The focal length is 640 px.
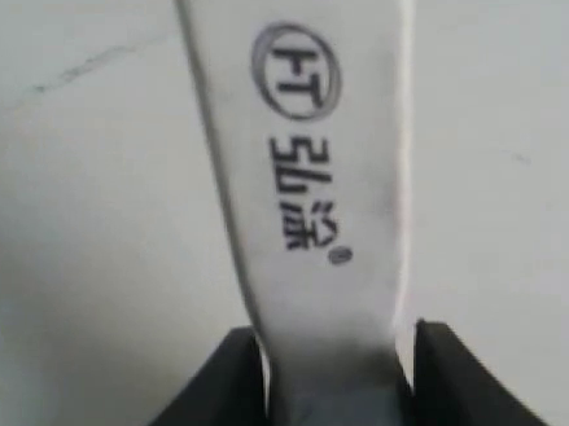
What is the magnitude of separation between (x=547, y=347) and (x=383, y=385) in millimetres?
96

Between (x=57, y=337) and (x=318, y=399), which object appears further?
(x=57, y=337)

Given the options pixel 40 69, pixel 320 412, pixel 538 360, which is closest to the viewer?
pixel 320 412

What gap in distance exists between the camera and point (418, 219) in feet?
0.529

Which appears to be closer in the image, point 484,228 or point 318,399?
point 318,399

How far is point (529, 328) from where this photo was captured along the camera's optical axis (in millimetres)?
169

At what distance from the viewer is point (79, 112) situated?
0.153 m

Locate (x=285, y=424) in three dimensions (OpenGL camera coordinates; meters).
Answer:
(0.000, -0.027, -0.084)

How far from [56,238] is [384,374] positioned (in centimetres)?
9.6

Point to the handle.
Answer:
[309,180]

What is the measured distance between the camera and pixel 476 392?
3.36 inches

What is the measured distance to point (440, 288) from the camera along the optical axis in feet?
0.544

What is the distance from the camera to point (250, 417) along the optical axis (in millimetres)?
96

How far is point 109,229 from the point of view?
0.159 m

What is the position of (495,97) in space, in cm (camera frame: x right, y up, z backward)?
(5.2, 2.9, -15.5)

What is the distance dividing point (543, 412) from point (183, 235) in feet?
0.362

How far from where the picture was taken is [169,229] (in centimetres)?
16.0

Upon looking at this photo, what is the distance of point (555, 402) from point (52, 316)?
0.135 meters
